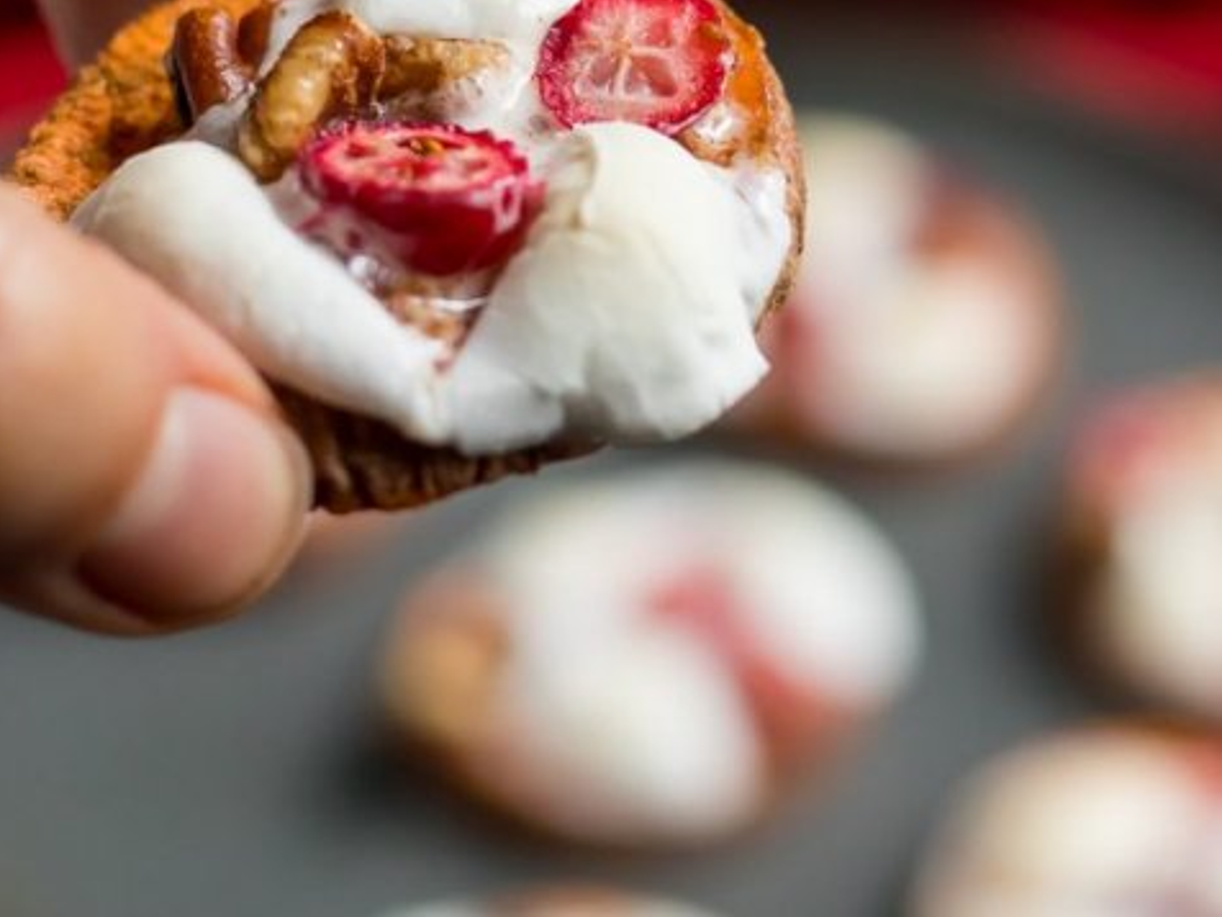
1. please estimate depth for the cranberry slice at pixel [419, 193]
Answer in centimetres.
22.0 cm
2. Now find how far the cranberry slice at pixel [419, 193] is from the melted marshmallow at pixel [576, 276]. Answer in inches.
0.4 in
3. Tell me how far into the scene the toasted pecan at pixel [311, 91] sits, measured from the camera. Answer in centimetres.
22.8 cm
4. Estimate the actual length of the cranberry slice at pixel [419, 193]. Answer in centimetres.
1.4 cm
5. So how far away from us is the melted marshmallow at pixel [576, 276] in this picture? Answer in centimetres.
22.1 cm
